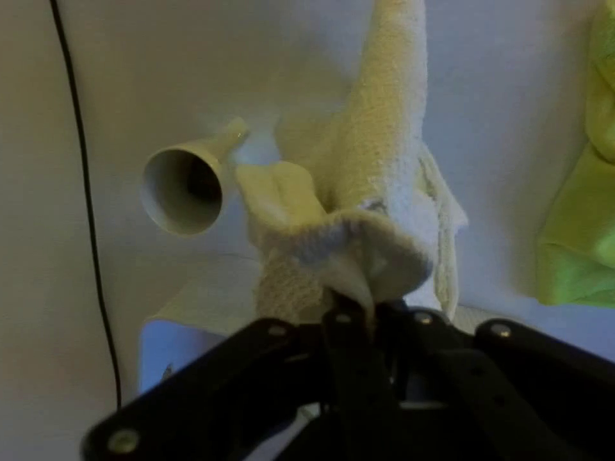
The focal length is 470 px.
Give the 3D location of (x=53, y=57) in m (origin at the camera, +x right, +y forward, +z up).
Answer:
(-0.276, 0.493, 0.189)

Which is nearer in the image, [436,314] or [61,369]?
[436,314]

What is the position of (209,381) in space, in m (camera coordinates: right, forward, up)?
(-0.021, 0.099, -0.032)

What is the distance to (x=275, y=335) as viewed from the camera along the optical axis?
11.7 centimetres

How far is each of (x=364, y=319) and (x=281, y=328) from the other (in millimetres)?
26

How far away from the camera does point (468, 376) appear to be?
0.10 m

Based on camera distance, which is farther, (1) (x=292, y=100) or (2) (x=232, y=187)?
(1) (x=292, y=100)

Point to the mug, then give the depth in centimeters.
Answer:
(166, 199), 44.9 centimeters

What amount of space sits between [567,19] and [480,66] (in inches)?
2.77

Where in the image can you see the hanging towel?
(391, 128)

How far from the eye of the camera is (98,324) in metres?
0.63

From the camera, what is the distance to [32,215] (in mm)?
578

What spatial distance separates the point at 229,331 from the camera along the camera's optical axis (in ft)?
1.26

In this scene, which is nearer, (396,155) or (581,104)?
(396,155)

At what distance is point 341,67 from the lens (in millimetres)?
446

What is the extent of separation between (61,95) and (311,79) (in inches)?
11.14

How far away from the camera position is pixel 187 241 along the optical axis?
552 mm

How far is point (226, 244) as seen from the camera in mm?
542

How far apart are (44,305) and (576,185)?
652 mm
